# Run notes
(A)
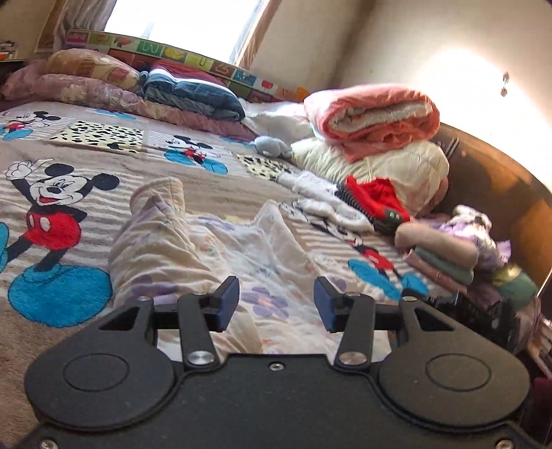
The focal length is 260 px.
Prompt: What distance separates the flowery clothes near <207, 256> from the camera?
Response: 290 mm

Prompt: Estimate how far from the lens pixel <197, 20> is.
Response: 1305 mm

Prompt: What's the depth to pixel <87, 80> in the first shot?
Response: 828 mm

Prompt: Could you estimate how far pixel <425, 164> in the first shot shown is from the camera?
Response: 859 mm

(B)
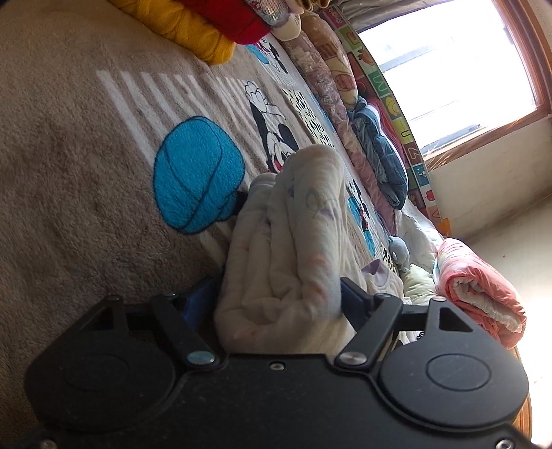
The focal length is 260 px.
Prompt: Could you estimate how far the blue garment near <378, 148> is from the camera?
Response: 1178 mm

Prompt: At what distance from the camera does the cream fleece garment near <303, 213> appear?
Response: 119 mm

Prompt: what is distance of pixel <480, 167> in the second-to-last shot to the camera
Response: 908 mm

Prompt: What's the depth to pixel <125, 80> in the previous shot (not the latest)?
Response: 958 mm

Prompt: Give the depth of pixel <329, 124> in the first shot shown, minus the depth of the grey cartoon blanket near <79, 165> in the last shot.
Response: 864 mm

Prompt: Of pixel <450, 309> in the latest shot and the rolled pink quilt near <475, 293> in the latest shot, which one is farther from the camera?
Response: the rolled pink quilt near <475, 293> in the latest shot

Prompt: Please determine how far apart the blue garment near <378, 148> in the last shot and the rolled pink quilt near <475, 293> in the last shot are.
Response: 830 mm

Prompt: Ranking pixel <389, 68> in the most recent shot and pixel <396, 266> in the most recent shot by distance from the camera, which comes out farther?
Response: pixel <389, 68> in the most recent shot

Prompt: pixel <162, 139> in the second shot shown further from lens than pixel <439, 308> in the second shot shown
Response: yes

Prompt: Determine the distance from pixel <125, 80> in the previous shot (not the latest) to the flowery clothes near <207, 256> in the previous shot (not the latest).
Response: 1196 mm

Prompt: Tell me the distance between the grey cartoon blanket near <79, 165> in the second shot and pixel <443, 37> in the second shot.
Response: 2018 mm

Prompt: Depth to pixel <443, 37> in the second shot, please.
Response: 1121 mm

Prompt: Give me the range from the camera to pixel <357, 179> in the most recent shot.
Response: 1090 mm

